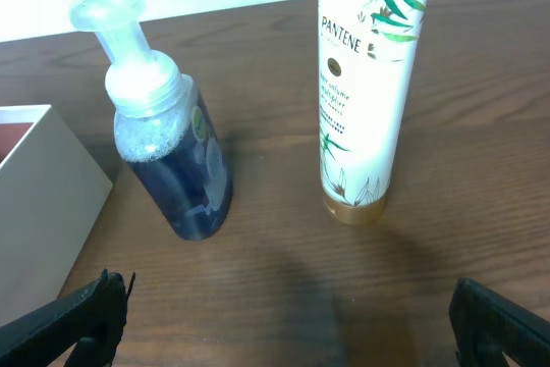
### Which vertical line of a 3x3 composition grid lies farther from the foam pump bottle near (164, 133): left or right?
Right

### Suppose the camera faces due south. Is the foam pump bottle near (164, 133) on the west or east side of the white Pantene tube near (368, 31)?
East

